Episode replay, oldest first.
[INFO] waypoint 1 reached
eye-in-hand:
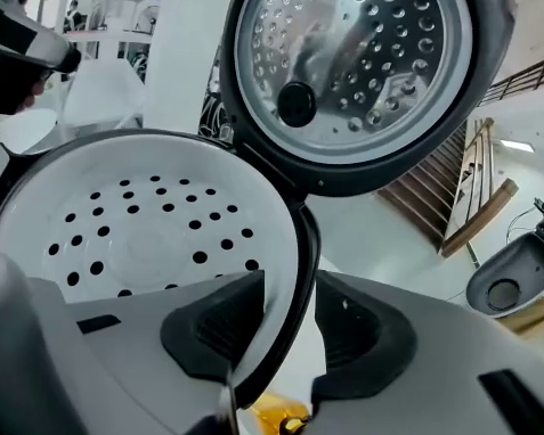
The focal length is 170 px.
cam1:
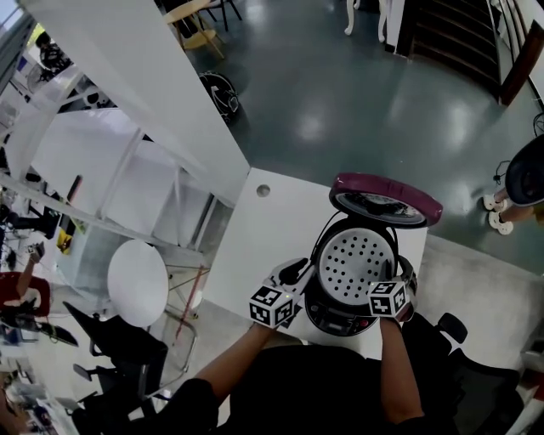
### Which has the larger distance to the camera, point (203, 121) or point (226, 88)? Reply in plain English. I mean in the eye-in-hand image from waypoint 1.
Point (203, 121) is further.

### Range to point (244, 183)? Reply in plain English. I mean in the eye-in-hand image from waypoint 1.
It's about 166 mm away.

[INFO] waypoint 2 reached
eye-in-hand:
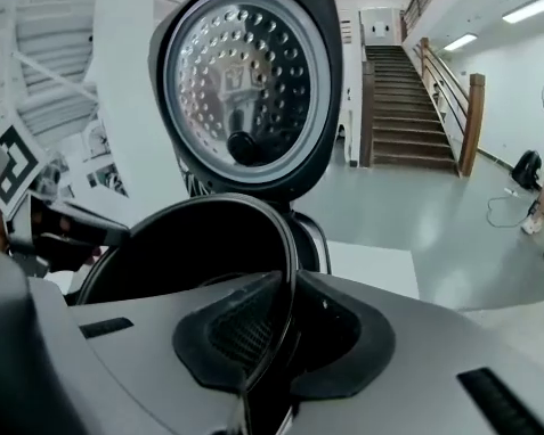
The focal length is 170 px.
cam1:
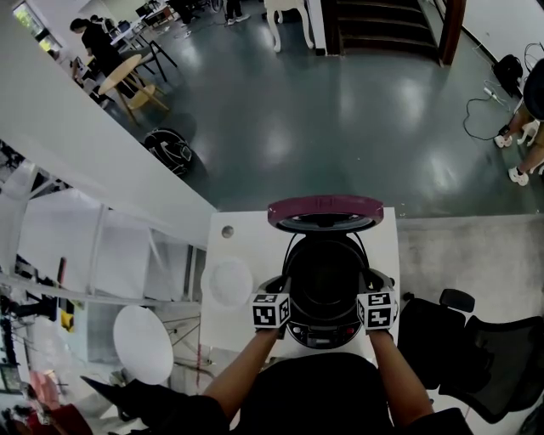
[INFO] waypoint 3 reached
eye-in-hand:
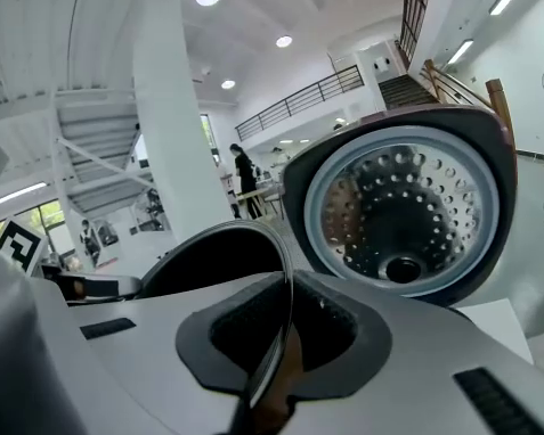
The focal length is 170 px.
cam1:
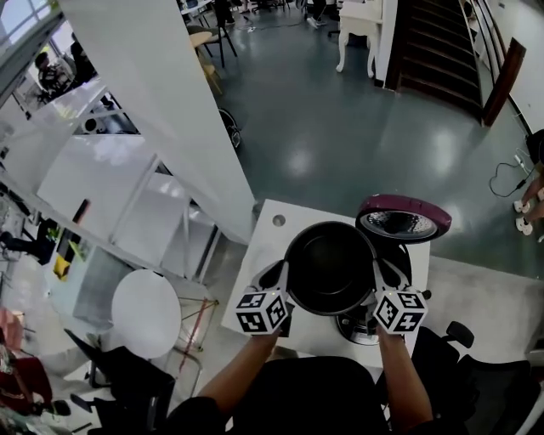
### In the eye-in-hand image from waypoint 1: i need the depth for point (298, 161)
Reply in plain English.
It's roughly 167 mm from the lens.

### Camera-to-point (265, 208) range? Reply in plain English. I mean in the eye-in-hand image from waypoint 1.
The camera is 154 mm from point (265, 208).

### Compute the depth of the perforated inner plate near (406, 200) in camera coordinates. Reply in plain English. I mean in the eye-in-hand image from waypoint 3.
It's about 152 mm away.

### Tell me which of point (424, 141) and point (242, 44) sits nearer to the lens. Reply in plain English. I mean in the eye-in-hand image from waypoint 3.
Going with point (424, 141).

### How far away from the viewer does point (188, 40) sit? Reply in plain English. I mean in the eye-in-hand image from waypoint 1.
Roughly 450 mm.

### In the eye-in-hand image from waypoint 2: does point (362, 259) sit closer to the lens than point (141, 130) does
yes

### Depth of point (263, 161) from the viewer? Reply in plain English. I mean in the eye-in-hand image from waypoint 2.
It's roughly 212 mm from the lens.

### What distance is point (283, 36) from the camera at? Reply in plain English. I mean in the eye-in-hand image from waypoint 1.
The camera is 113 mm from point (283, 36).

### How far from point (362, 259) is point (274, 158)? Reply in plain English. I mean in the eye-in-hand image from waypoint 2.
roughly 314 mm

